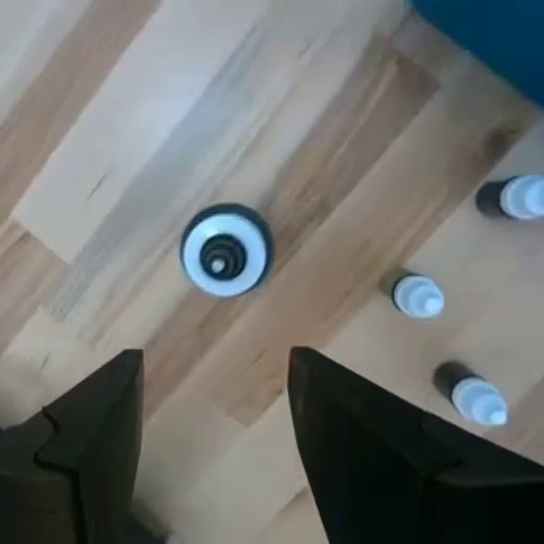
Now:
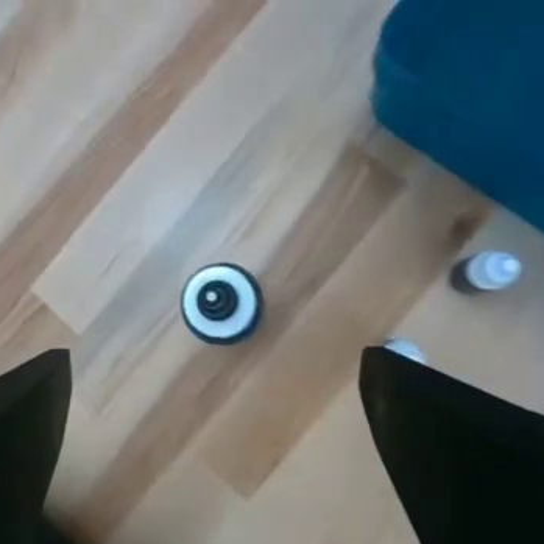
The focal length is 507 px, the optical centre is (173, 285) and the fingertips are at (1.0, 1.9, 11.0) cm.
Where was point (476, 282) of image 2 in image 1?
[510, 211]
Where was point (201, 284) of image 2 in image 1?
[204, 239]
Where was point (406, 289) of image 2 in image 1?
[427, 211]
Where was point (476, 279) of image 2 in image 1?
[510, 208]
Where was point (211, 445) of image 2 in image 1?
[211, 375]
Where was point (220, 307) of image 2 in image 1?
[226, 271]
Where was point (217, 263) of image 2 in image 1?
[221, 207]
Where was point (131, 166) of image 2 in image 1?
[118, 65]
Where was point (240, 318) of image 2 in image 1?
[247, 278]
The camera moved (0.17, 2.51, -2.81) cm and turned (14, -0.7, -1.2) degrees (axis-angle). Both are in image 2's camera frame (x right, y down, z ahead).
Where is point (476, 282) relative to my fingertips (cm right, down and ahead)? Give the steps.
Same point in image 1: (510, 211)
Lens distortion: small
Without the rotation = (510, 211) rotated by (-14, 0.7, 1.2) degrees = (518, 343)
Parallax in y = 343 - 282 = 61 px
Pixels from centre = 343 - 285 = 58 px
Depth = (focal length · move down - pixels from centre · move ahead) / parallax = (507 · 2.51 - 58 · (-2.81)) / 61 = (1272.57 - (-162.98)) / 61 = 1435.55 / 61 = 23.5 cm
Right of the camera = (x - centre x) · depth / focal length = (476 - 173) · 23.5 / 507 = 14.0 cm
Down from the camera = (y - centre y) · depth / focal length = (282 - 285) · 23.5 / 507 = -0.1 cm
From the fingertips = (right, down, depth) - fingertips = (14.0, -0.1, 23.5) - (1.0, 1.9, 11.0) = (13.0, -2.0, 12.5) cm
Between the fingers? no
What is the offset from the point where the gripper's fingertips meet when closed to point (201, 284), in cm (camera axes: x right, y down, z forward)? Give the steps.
Same point in image 1: (204, 239)
Lens distortion: small
Without the rotation = (204, 239) rotated by (-14, 0.7, 1.2) degrees = (210, 364)
Parallax in y = 364 - 284 = 80 px
Pixels from centre = 364 - 285 = 79 px
Depth = (focal length · move down - pixels from centre · move ahead) / parallax = (507 · 2.51 - 79 · (-2.81)) / 80 = (1272.57 - (-221.99)) / 80 = 1494.56 / 80 = 18.7 cm
Right of the camera = (x - centre x) · depth / focal length = (201 - 173) · 18.7 / 507 = 1.0 cm
Down from the camera = (y - centre y) · depth / focal length = (284 - 285) · 18.7 / 507 = 0.0 cm
From the fingertips = (right, down, depth) - fingertips = (1.0, 0.0, 18.7) - (1.0, 1.9, 11.0) = (0.0, -1.9, 7.7) cm
Between the fingers? no
